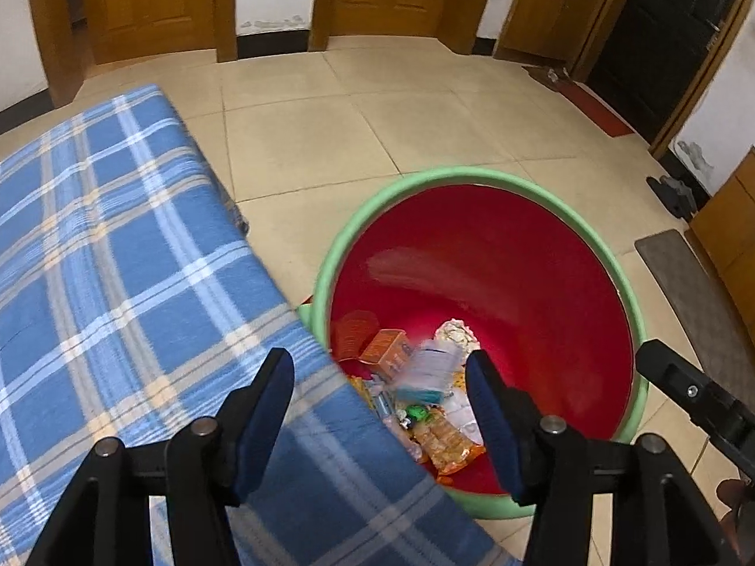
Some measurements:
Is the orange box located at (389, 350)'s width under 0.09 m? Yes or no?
yes
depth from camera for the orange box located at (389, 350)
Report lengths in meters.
0.390
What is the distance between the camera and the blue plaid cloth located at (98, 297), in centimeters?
14.7
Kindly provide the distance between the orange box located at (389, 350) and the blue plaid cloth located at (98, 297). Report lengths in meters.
0.301
